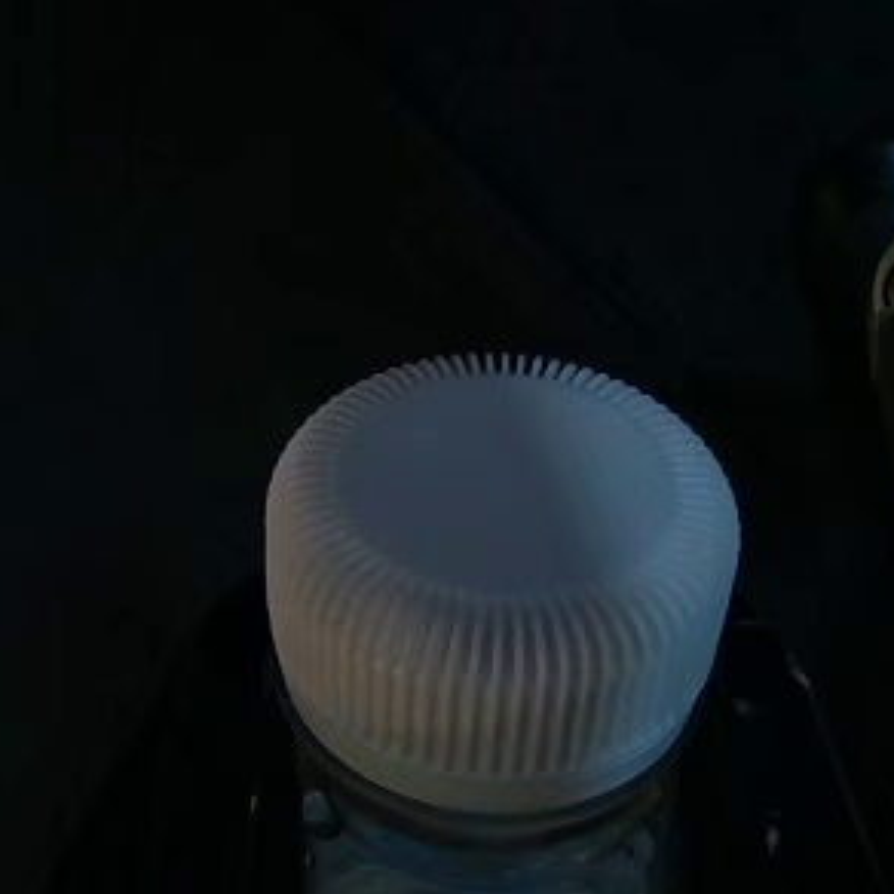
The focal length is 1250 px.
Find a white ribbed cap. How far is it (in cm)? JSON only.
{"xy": [500, 531], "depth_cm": 7.1}
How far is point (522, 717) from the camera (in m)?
0.068
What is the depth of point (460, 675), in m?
0.068
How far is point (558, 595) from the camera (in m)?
0.068
